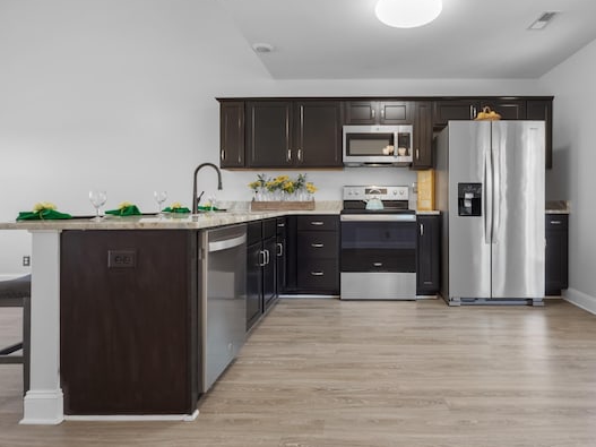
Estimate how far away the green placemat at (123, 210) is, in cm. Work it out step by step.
Edge pixels: (104, 212), (139, 209)
Real size ≈ 19.3 cm
Apparent size = √((139 - 104)² + (212 - 209)²) = 35 px
Focal length ≈ 390 px
Depth = focal length × real size / apparent size = 390 × 19.3 / 35 = 215.1 cm
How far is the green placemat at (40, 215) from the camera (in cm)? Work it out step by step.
Edge pixels: (16, 218), (72, 216)
Real size ≈ 24.6 cm
Apparent size = √((72 - 16)² + (218 - 216)²) = 56 px
Depth = focal length × real size / apparent size = 390 × 24.6 / 56 = 171.3 cm
